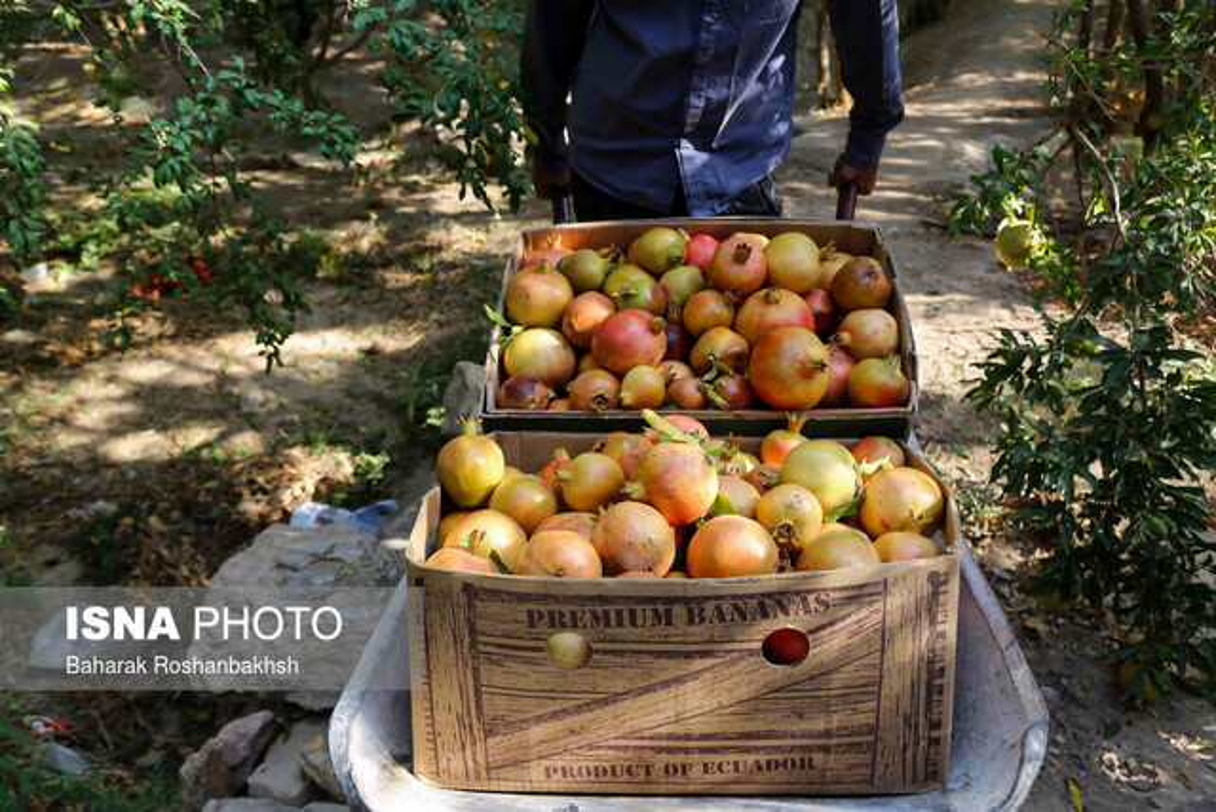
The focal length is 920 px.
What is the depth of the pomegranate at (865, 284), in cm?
236.1
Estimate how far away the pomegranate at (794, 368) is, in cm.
208.2
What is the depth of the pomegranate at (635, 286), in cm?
242.0
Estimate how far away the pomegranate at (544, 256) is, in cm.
263.1
